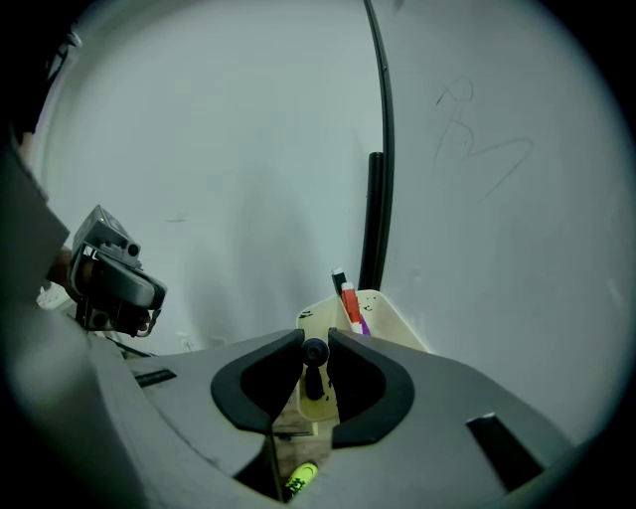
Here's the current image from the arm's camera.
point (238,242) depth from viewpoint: 55.4 cm.
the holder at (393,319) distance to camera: 14.2 cm.
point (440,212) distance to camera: 8.8 cm.
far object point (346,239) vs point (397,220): Point (346,239).
